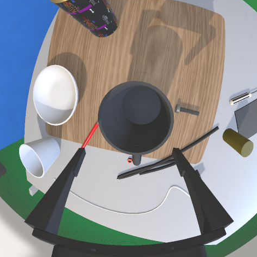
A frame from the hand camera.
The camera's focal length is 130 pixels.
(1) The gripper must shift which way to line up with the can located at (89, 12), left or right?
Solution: left
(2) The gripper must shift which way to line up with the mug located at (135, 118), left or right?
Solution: right
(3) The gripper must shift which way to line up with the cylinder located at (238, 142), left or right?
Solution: right
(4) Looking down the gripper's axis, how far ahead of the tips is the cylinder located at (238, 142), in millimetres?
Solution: roughly 35 mm
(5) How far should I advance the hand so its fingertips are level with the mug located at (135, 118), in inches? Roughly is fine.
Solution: roughly 4 in
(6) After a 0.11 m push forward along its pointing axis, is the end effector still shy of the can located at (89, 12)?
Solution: no
